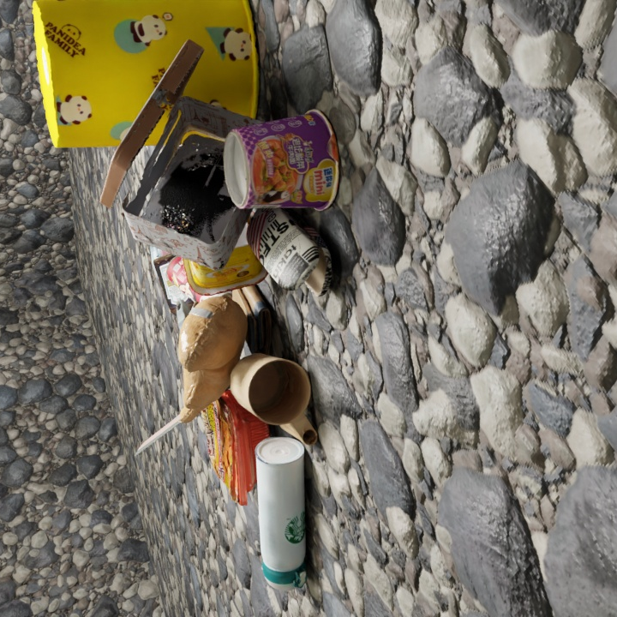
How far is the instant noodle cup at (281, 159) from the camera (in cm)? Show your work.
Opposite edges: (223, 159), (339, 159)
Real size across the view ≈ 12.5 cm
Apparent size = 339 − 223 = 116 px
Focal length ≈ 790 px
Distance from the camera = focal length × real size ÷ apparent size = 790 × 12.5 ÷ 116 = 85.1 cm
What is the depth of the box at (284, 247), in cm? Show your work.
Opposite edges: (253, 212), (329, 289)
Real size across the view ≈ 12.5 cm
Apparent size = √((329 − 253)² + (289 − 212)²) = 108 px
Distance from the camera = focal length × real size ÷ apparent size = 790 × 12.5 ÷ 108 = 91.4 cm
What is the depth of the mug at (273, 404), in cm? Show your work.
Opposite edges: (229, 387), (317, 433)
Real size across the view ≈ 13.1 cm
Apparent size = √((317 − 229)² + (433 − 387)²) = 99 px
Distance from the camera = focal length × real size ÷ apparent size = 790 × 13.1 ÷ 99 = 104.5 cm
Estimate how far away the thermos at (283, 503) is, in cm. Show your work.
Opposite edges: (279, 436), (282, 588)
Real size across the view ≈ 21.1 cm
Apparent size = √((282 − 279)² + (588 − 436)²) = 152 px
Distance from the camera = focal length × real size ÷ apparent size = 790 × 21.1 ÷ 152 = 109.7 cm
